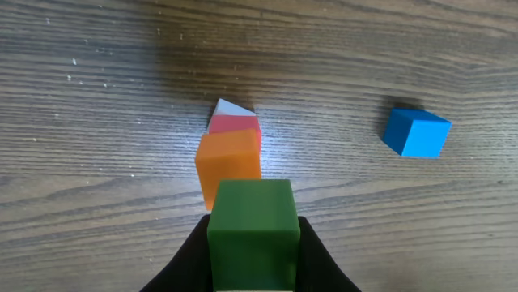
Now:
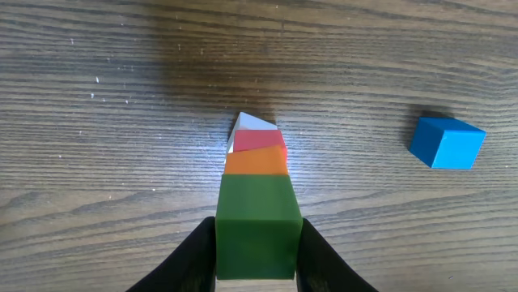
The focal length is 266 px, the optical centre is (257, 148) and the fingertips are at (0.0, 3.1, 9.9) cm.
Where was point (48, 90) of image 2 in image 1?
[23, 71]
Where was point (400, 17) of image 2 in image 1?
[374, 10]
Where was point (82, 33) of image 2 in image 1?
[60, 13]
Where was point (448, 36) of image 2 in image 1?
[418, 31]
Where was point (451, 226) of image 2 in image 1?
[421, 215]
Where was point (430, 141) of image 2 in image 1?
[400, 131]
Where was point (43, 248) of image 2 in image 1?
[16, 235]
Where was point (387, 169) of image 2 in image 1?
[362, 159]
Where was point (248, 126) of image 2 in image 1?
[227, 113]
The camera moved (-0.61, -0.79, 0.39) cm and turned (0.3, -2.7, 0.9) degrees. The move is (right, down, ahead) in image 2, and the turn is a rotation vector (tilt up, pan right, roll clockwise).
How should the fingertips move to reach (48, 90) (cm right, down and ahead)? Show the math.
In image 1: (23, 71)
Lens distortion: small
With the camera's turn undone = (23, 71) rotated by (-0.3, 2.7, -0.9) degrees = (44, 79)
Shift in y = 79 - 90 = -11 px
Pixels from centre = 79 - 148 = -69 px
Depth = (focal length × move down - pixels from centre × move ahead) / shift = (266 × (-0.79) - (-69) × 0.39) / (-11) = (-210.14 - (-26.91)) / (-11) = -183.23 / (-11) = 16.7 cm
Right of the camera ≈ -13.3 cm
Down from the camera ≈ -3.7 cm
From the fingertips = (right, down, depth) - fingertips = (-13.3, -3.7, 16.7) - (0.0, 3.1, 9.9) = (-13.3, -6.8, 6.8) cm
Between the fingers? no
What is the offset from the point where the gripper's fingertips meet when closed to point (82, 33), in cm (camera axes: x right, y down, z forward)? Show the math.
In image 1: (60, 13)
Lens distortion: small
With the camera's turn undone = (60, 13) rotated by (-0.3, 2.7, -0.9) degrees = (77, 22)
Shift in y = 22 - 33 = -11 px
Pixels from centre = 22 - 148 = -126 px
Depth = (focal length × move down - pixels from centre × move ahead) / shift = (266 × (-0.79) - (-126) × 0.39) / (-11) = (-210.14 - (-49.14)) / (-11) = -161 / (-11) = 14.6 cm
Right of the camera = (x - centre x) × depth / focal length = (82 - 257) × 14.6 / 266 = -9.6 cm
Down from the camera = (y - centre y) × depth / focal length = (33 - 148) × 14.6 / 266 = -6.3 cm
From the fingertips = (right, down, depth) - fingertips = (-9.6, -6.3, 14.6) - (0.0, 3.1, 9.9) = (-9.6, -9.4, 4.7) cm
Between the fingers? no
